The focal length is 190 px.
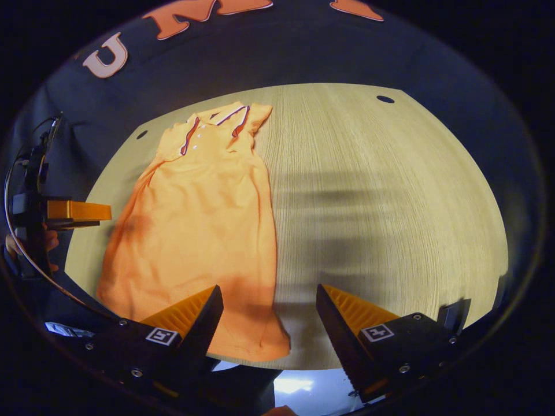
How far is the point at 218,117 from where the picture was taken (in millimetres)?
395

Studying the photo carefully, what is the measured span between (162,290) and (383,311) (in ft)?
0.82

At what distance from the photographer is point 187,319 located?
83 mm

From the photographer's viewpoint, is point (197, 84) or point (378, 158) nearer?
point (378, 158)

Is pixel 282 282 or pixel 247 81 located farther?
pixel 247 81

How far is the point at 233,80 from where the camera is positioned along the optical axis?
469 mm

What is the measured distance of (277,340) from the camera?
14.5cm

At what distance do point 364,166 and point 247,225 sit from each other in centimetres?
19.7

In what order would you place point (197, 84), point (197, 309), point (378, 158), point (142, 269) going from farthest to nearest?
point (197, 84) → point (378, 158) → point (142, 269) → point (197, 309)

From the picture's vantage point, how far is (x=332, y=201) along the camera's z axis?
0.758 ft

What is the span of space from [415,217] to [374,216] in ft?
0.21

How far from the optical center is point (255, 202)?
24.5cm

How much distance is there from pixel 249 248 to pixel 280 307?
85mm

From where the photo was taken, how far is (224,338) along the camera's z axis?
0.15m

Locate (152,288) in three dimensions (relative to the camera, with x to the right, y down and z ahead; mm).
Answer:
(-172, 128, 192)

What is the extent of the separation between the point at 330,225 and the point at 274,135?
8.80 inches

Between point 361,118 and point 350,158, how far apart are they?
15.8 cm

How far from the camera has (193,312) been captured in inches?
3.62

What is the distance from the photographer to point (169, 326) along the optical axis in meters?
0.07

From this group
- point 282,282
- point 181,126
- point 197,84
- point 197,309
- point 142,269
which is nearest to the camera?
point 197,309

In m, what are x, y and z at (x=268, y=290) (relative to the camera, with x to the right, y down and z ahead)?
(-0.008, 0.100, 0.180)

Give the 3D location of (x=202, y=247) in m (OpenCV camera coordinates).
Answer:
(-0.097, 0.057, 0.221)

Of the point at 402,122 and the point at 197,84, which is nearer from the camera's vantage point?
the point at 402,122
